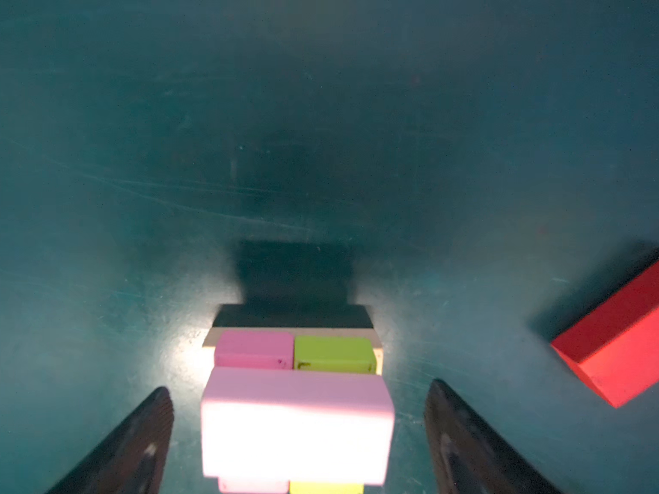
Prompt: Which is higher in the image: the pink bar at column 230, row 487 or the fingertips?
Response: the fingertips

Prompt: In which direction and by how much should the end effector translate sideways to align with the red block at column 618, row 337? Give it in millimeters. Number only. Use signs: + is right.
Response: 131

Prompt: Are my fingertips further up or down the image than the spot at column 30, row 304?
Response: down

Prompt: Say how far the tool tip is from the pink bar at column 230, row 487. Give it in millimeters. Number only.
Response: 37

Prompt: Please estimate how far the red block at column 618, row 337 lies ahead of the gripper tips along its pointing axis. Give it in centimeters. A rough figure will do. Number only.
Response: 2

